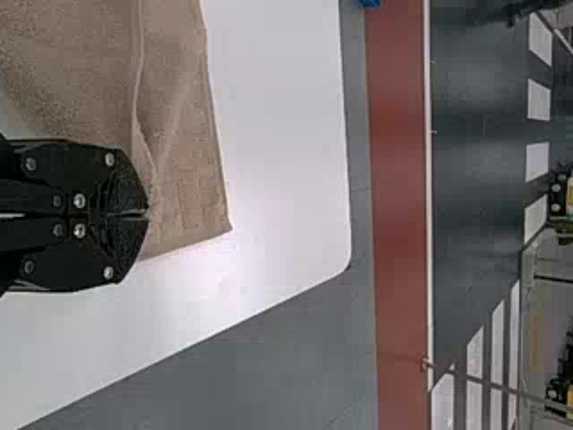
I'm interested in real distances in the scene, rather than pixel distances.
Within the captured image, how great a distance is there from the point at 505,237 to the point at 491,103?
5.783ft

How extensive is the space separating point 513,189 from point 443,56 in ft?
9.407

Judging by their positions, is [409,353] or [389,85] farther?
[409,353]

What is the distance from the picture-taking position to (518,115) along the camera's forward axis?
5203mm

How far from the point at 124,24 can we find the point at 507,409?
676.7 centimetres

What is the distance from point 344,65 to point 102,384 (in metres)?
1.985

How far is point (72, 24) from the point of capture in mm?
307

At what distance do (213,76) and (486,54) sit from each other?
4.361 metres

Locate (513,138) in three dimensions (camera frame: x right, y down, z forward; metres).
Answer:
(2.911, -0.981, 5.035)

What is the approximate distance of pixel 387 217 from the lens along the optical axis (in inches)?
98.29

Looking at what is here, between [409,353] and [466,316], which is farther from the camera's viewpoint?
[466,316]

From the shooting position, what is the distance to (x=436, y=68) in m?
2.975

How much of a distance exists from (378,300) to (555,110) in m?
7.440

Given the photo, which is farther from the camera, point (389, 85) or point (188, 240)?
point (389, 85)

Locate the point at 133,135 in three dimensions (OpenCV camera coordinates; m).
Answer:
(-0.133, -0.069, 0.333)

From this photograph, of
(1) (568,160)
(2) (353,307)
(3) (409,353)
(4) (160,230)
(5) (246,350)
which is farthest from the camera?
(1) (568,160)

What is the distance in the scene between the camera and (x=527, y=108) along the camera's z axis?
556.7 cm

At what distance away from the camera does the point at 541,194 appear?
6858mm

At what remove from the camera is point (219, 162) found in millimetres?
434

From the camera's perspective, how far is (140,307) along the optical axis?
1.237 feet

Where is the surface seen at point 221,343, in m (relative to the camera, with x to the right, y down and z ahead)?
(-0.255, 0.497, 1.505)

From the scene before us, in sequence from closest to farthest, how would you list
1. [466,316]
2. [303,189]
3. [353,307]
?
[303,189] < [353,307] < [466,316]

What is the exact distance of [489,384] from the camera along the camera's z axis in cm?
275.9
